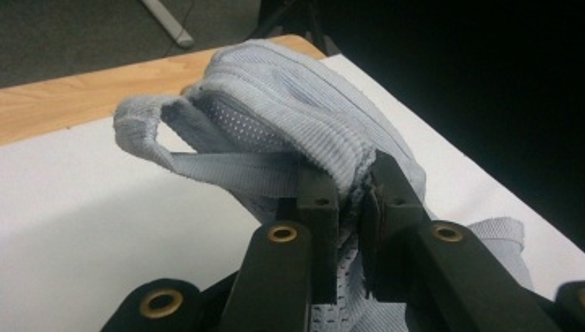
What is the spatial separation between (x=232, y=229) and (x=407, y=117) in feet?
1.040

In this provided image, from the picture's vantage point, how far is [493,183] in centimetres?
45.7

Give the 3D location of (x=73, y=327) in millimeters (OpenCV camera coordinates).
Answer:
(-143, 106, 236)

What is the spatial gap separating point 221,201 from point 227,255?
0.054m

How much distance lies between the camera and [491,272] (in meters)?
0.059

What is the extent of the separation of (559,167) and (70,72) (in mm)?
1496

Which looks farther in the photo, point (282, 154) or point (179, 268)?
point (179, 268)

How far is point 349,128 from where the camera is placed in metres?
0.100

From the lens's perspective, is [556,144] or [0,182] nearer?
[0,182]

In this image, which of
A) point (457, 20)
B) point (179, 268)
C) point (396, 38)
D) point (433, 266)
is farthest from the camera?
point (396, 38)

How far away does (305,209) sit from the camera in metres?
0.079

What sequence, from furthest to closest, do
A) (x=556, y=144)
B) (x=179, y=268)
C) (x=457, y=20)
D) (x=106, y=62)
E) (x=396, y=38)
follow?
(x=106, y=62), (x=396, y=38), (x=457, y=20), (x=556, y=144), (x=179, y=268)

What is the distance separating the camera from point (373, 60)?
119.4 centimetres

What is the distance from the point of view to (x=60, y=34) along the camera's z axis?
4.499 feet

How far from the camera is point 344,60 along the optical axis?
22.00 inches

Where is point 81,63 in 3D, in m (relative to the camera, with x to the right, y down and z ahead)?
(-0.756, -0.367, 1.301)

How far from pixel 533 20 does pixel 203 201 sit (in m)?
0.792

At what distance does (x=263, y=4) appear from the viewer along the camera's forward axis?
4.822ft

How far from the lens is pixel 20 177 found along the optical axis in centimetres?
29.4

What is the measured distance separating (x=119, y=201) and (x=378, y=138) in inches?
9.83

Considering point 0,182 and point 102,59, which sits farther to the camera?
point 102,59

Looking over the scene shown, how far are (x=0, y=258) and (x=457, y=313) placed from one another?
0.304 meters

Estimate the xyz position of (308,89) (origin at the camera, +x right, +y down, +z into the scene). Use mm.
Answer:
(6, -27, 124)
